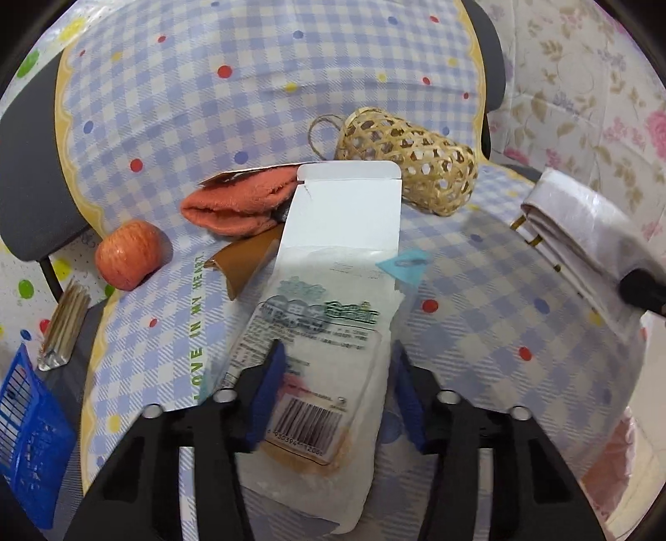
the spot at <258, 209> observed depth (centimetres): 18.4
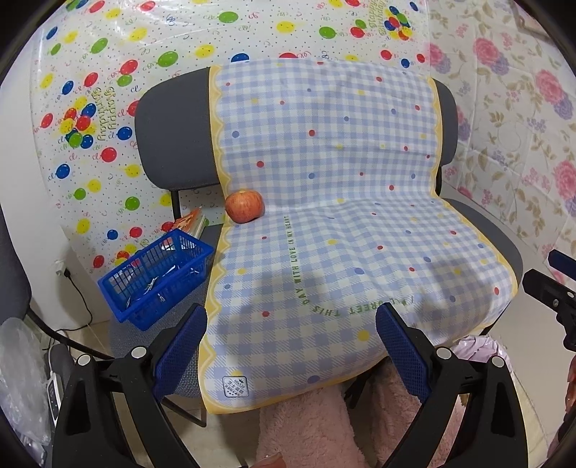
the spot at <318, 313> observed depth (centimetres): 26.8
